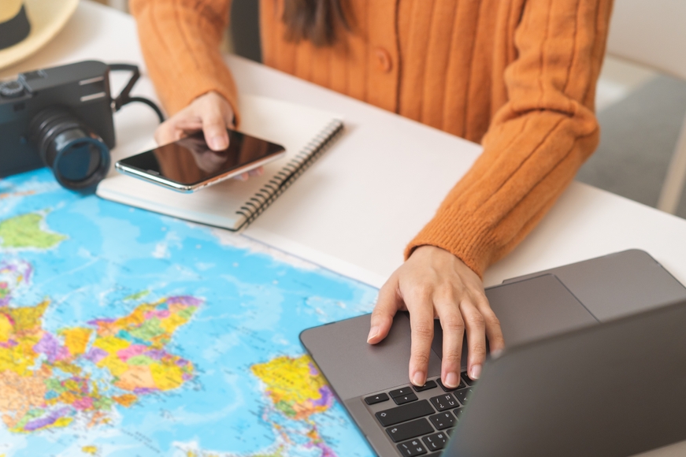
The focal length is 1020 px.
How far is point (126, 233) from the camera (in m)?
0.869
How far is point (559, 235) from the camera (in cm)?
86.0
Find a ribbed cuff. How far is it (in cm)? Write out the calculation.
Pixel: (458, 239)
Edge pixels: (421, 229), (496, 250)
Apparent size = √((496 - 421)² + (250 - 229)²) = 78 px
True size ≈ 6.2 cm
Depth = focal length · true size / apparent size = 1020 · 6.2 / 78 = 81.1 cm
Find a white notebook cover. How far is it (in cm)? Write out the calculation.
Pixel: (235, 191)
Edge pixels: (101, 196), (337, 116)
Apparent size = √((337 - 101)² + (196 - 116)²) = 249 px
True size ≈ 22.2 cm
Depth = focal length · true size / apparent size = 1020 · 22.2 / 249 = 90.9 cm
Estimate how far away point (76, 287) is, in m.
0.815
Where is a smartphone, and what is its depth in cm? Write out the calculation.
Pixel: (199, 161)
Edge pixels: (117, 170), (284, 150)
Apparent size = √((284 - 117)² + (170 - 150)²) = 168 px
True size ≈ 14.4 cm
Depth = focal length · true size / apparent size = 1020 · 14.4 / 168 = 87.4 cm
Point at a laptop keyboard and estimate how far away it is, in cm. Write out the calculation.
Pixel: (420, 420)
Edge pixels: (398, 452), (462, 372)
Apparent size = √((462 - 398)² + (452 - 372)²) = 102 px
True size ≈ 7.1 cm
Depth = focal length · true size / apparent size = 1020 · 7.1 / 102 = 71.0 cm
